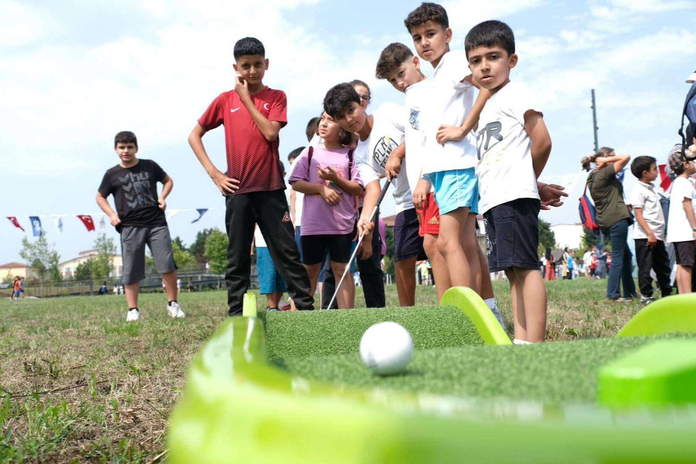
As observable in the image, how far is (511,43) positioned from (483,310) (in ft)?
5.27

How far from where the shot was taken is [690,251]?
6.33 m

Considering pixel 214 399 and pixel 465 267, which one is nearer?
pixel 214 399

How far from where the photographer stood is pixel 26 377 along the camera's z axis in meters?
3.42

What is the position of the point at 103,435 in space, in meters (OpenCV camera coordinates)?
(-0.94, 0.78, 2.37)

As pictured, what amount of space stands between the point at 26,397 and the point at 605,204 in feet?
21.9

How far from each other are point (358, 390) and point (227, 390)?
0.29 m

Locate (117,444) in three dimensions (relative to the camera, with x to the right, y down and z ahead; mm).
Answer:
(-830, 768, 2227)

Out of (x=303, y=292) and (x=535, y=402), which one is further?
(x=303, y=292)

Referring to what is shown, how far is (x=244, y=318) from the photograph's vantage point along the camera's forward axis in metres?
1.60

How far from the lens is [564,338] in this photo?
404 centimetres

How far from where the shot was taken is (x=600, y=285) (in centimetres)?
1310

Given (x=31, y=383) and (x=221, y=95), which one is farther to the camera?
(x=221, y=95)

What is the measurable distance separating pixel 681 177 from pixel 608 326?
105 inches

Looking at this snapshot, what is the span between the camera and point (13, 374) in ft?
11.6

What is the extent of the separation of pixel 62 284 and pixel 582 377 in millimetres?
57492

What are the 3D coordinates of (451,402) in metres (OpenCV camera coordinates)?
(0.16, 0.27, 0.97)

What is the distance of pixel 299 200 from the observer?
23.1ft

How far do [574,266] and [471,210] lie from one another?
141 feet

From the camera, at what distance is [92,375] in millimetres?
3305

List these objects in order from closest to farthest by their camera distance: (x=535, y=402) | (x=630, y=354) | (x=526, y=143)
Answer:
(x=535, y=402)
(x=630, y=354)
(x=526, y=143)

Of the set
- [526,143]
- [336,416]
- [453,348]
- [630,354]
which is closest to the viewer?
[336,416]

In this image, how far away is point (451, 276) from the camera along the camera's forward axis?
3650 mm
